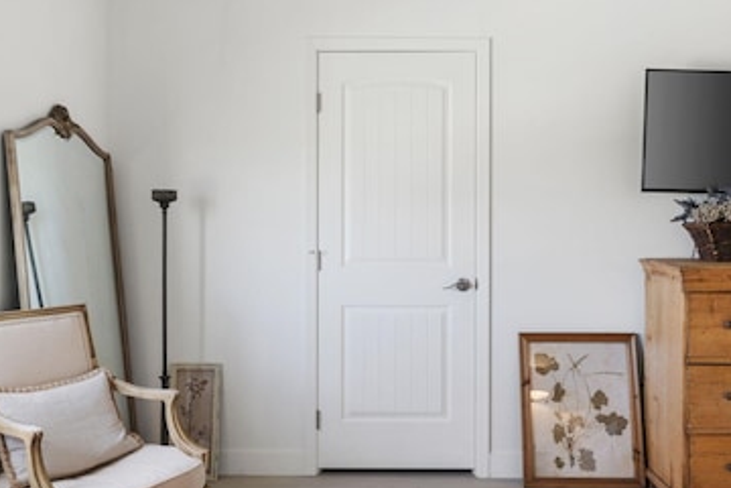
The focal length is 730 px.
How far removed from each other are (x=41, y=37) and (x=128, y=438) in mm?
1622

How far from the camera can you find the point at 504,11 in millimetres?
3560

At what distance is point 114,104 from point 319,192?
3.61ft

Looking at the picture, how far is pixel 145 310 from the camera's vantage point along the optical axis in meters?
3.63

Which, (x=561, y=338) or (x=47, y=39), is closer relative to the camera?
(x=47, y=39)

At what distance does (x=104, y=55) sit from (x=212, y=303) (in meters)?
1.31

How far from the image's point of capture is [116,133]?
363cm

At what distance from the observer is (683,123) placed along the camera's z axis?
3.35 m

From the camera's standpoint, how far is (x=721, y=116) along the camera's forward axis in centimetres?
334

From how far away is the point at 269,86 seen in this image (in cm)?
361

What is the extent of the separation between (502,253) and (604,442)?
1.02 meters

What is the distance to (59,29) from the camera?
3.11 m

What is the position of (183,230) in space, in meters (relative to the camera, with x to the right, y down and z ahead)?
(-0.89, -0.07, 3.62)

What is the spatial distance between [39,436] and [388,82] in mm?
2255

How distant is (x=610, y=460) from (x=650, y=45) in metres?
2.00

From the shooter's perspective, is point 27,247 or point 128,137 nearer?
point 27,247

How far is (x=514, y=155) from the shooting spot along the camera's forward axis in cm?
357

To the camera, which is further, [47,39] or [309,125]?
[309,125]

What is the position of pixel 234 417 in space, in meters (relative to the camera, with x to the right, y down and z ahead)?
(-0.64, 0.86, 3.63)

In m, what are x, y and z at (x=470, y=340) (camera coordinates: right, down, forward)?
(0.52, 0.47, 3.60)

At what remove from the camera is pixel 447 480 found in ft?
11.6
